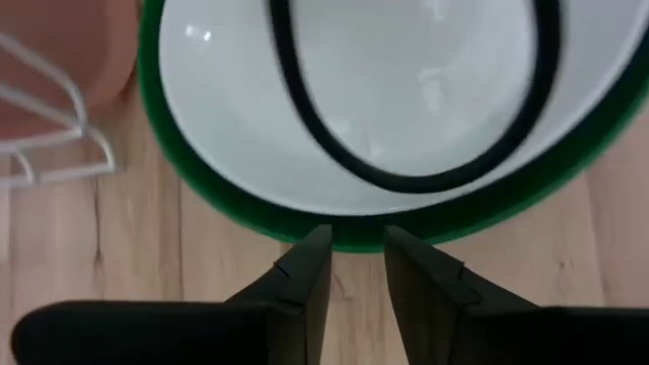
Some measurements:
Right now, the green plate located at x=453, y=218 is 7.6cm from the gripper tips.
